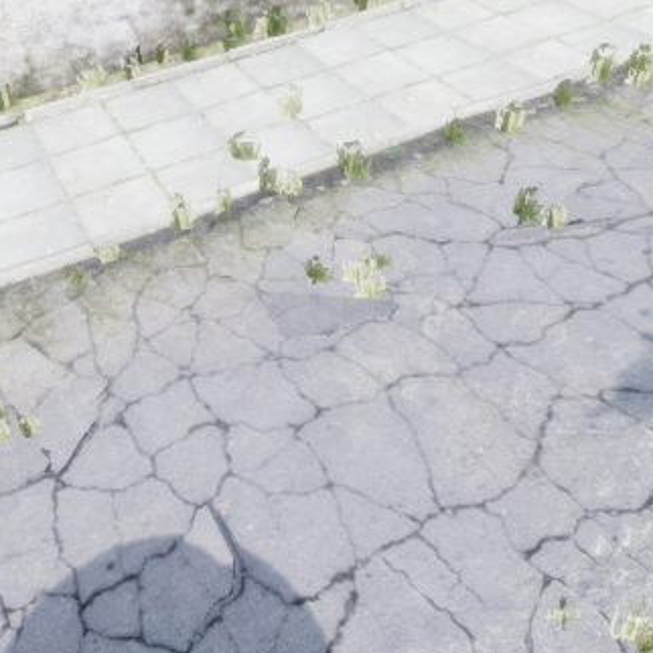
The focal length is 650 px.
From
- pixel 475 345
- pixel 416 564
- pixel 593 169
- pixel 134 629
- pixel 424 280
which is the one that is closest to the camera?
pixel 134 629

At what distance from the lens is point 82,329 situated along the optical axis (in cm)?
560

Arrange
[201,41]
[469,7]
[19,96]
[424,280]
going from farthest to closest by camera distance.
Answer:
[469,7]
[201,41]
[19,96]
[424,280]

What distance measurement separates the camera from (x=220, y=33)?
9481mm

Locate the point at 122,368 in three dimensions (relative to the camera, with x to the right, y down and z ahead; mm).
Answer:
(-1745, 347, 5313)

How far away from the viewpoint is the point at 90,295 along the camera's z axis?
5.90 m

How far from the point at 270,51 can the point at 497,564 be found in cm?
767

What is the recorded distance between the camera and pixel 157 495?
4.55 m

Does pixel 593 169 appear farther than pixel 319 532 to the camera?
Yes

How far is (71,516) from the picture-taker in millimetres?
4413

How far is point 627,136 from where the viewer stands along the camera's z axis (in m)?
7.70

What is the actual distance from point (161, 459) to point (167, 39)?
6.84 meters

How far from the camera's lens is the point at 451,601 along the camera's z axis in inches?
164

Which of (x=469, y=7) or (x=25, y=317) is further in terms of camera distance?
(x=469, y=7)

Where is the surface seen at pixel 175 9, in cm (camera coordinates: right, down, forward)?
(-218, -452, 887)

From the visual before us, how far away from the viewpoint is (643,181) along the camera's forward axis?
713 cm

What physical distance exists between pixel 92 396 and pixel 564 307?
4055mm

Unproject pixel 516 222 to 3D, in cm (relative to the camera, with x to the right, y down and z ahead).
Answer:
(181, -104, 667)

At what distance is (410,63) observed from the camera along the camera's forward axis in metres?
8.98

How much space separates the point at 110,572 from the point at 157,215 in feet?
11.9

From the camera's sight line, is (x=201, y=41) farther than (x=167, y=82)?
Yes

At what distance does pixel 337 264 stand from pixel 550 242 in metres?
2.02

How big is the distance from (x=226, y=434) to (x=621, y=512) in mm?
2726
